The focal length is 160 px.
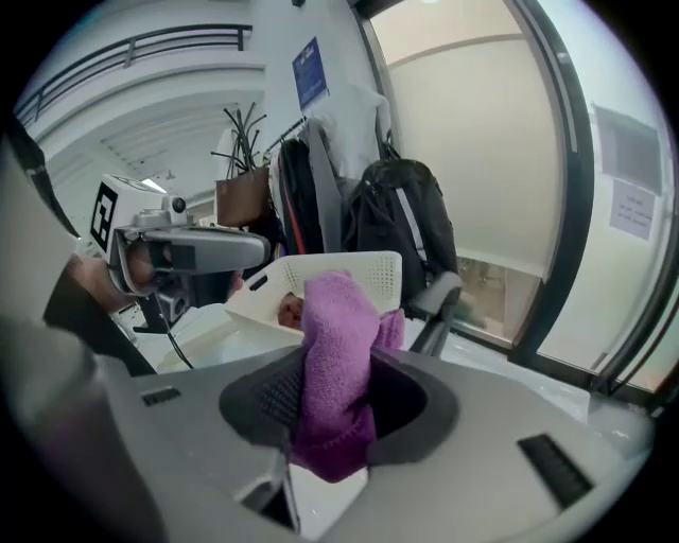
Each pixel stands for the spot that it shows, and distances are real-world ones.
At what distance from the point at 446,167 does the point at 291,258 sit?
93.2cm

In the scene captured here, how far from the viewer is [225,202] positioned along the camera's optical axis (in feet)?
2.390

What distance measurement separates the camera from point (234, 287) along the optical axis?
0.527ft

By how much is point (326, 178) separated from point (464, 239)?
2.751ft

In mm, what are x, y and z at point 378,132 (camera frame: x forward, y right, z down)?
(482, 148, -511)

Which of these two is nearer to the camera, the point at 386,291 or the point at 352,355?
the point at 352,355

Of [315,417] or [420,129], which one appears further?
[420,129]

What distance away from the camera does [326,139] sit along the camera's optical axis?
644mm

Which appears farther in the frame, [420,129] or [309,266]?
[420,129]

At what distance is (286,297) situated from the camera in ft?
1.547

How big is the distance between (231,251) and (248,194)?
78.7cm

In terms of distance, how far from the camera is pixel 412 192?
0.475 m

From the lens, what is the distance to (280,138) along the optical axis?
83.0 centimetres

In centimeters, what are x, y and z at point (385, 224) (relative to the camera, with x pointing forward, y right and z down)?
(43.9, 13.4, -12.7)

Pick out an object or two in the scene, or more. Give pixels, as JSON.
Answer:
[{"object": "paper notice", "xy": [634, 207]}]

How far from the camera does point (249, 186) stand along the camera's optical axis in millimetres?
698

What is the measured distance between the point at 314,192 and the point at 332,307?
0.631 m

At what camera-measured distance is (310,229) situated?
0.712 m
